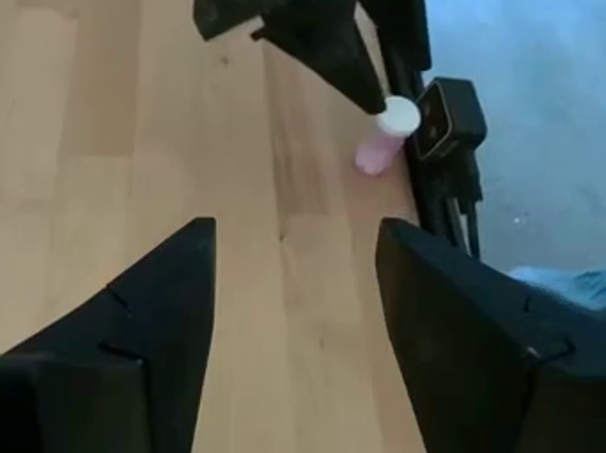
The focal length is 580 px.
What's the fingertip-to-target distance if the target is the white cap, in cm?
It measures 25.4 cm.
